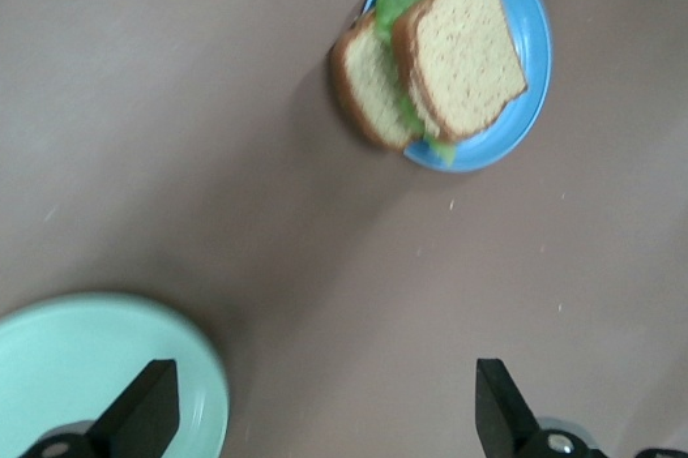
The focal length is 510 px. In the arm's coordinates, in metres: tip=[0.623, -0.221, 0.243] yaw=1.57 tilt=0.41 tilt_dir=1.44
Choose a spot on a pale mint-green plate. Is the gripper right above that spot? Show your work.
Pale mint-green plate: at (17, 382)
Going straight down, the gripper lands at: (218, 217)
Offset right in the image ≈ -0.144 m
Offset up in the image ≈ -0.100 m
Image right, in the arm's axes = (cos(yaw), sin(yaw)) = (cos(1.57), sin(1.57)) = (0.001, 1.000)
Image up, in the arm's axes = (-sin(yaw), cos(yaw)) = (-1.000, 0.001)
Move = offset right × image right + offset up × image up = -0.144 × (0.001, 1.000) + (-0.100) × (-1.000, 0.001) = (0.100, -0.144) m
Goal = tip + move = (0.623, -0.221) + (0.100, -0.144) = (0.723, -0.365) m
Length of the move = √(0.100² + (-0.144)²) = 0.175 m
Lined up (within 0.02 m)? 0.175 ≥ 0.02, so no
